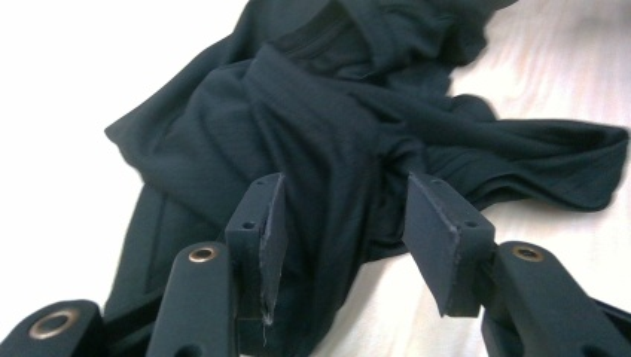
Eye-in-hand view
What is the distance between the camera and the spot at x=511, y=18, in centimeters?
The depth is 25.4cm.
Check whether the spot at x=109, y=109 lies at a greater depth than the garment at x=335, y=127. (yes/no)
yes
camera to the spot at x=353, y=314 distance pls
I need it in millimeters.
Depth: 136mm.
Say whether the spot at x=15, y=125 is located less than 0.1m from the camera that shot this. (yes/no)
no
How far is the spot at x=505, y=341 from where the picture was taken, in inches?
2.4in or so.
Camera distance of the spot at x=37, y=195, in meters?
About 0.175m from the camera.
